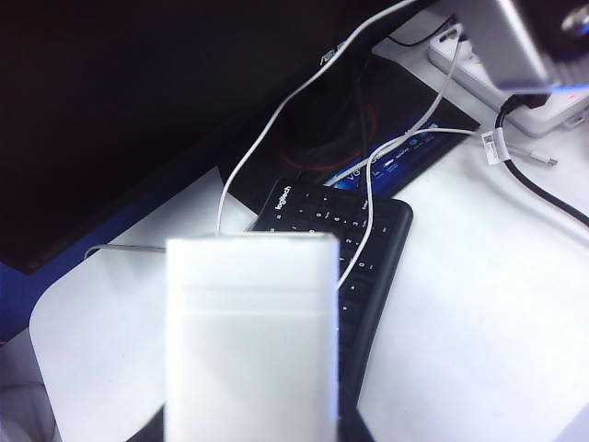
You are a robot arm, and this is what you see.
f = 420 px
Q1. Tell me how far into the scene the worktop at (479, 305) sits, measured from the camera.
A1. 358 millimetres

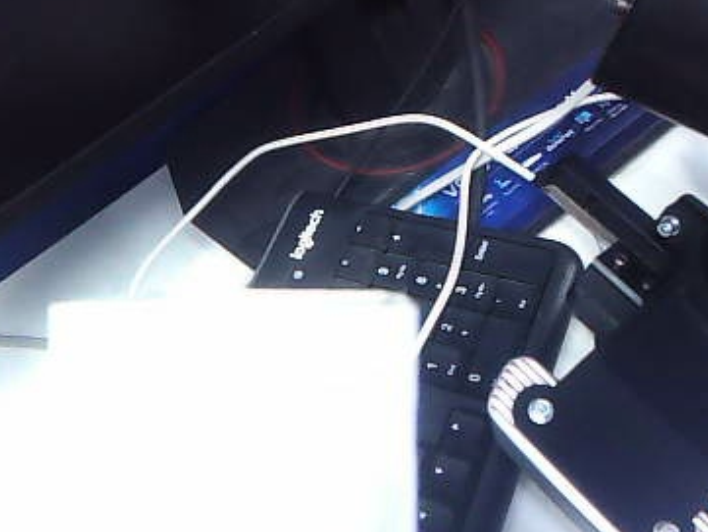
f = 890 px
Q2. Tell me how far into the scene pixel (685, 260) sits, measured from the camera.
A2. 289 millimetres

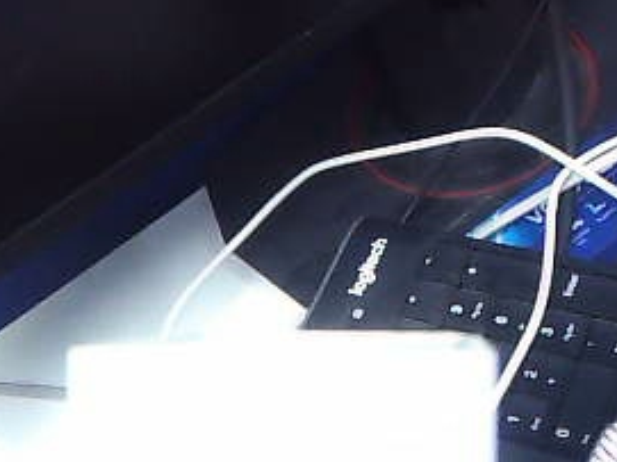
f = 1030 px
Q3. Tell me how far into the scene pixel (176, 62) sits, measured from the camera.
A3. 343 millimetres

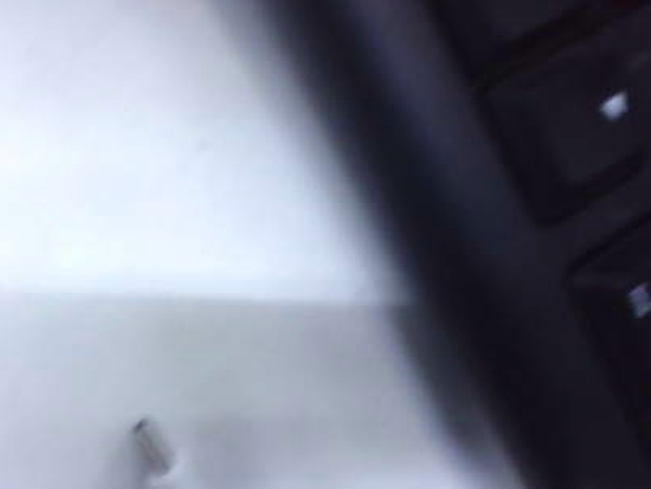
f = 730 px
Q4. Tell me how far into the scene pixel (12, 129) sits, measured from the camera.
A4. 96 millimetres

